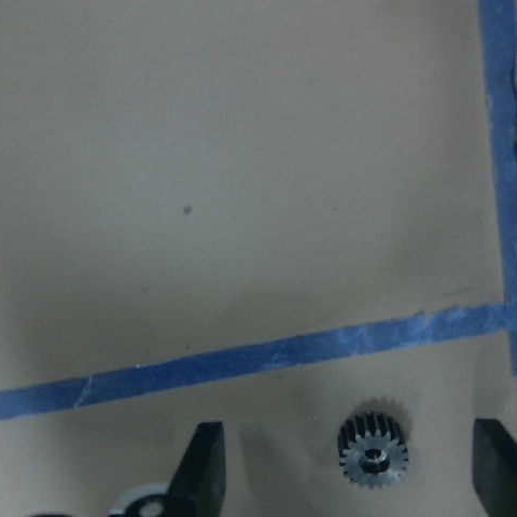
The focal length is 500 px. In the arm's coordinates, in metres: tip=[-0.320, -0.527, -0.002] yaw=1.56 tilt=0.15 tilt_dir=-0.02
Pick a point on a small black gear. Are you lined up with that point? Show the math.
Small black gear: pixel (373, 449)
Spot straight below the gripper: (346, 439)
Error right in the picture ≈ 0.008 m
Error up in the picture ≈ -0.003 m
Picture right, in the arm's axes = (cos(yaw), sin(yaw)) = (cos(1.56), sin(1.56)) = (0.011, 1.000)
Picture up, in the arm's axes = (-sin(yaw), cos(yaw)) = (-1.000, 0.011)
Move = error right · picture right + error up · picture up = 0.008 · (0.011, 1.000) + (-0.003) · (-1.000, 0.011) = (0.003, 0.008) m
Target = tip + move = (-0.320, -0.527) + (0.003, 0.008) = (-0.317, -0.519) m
Distance to move = √(0.003² + 0.008²) = 0.009 m
Lined up (within 0.02 m)? 0.009 < 0.02, so yes
